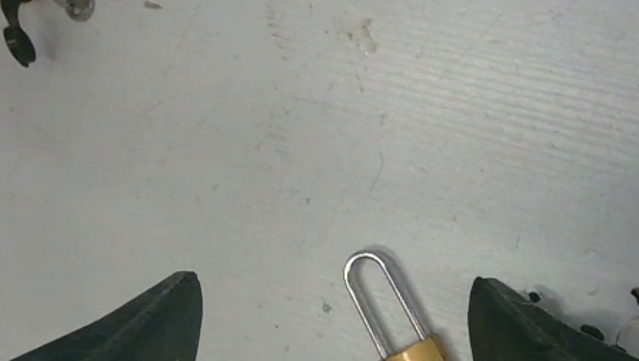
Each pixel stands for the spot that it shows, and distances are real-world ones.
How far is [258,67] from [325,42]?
38mm

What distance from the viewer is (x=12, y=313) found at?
398 millimetres

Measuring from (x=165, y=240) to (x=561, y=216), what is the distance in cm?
20.4

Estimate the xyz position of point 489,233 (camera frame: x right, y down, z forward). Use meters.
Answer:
(0.072, 0.022, 0.260)

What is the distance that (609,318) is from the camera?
23.8cm

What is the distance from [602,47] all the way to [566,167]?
1.90 inches

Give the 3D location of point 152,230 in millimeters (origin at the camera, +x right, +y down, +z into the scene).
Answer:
(-91, 28, 343)

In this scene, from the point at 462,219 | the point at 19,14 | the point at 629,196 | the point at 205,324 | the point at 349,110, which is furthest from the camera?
the point at 19,14

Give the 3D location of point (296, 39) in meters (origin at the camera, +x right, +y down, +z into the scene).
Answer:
(-0.010, -0.067, 0.300)

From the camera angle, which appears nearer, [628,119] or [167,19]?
[628,119]

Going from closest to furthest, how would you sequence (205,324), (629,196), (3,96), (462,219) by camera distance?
(629,196) → (462,219) → (205,324) → (3,96)

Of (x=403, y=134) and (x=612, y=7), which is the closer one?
(x=612, y=7)

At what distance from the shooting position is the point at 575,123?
24.4 cm

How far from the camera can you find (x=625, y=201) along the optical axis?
0.773 ft

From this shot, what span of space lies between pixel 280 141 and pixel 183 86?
6.6 cm

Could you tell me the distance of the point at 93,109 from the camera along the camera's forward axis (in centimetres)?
36.1

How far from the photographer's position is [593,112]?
0.241m

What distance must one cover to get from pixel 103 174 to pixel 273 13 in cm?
13.7

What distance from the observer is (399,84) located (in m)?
0.277

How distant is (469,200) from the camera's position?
26.3 centimetres

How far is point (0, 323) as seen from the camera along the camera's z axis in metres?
0.403

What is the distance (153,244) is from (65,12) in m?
0.146

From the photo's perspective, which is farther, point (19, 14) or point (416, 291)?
point (19, 14)
